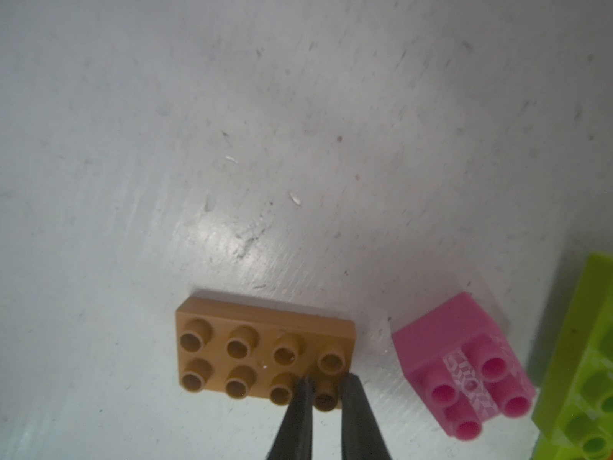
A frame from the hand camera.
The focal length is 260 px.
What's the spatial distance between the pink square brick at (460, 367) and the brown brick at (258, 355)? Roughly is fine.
65 mm
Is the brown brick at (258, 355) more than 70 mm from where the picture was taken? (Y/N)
Y
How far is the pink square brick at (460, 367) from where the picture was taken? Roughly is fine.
79 mm
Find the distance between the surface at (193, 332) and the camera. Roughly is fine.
84 mm
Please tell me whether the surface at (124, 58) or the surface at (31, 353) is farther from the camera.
the surface at (31, 353)
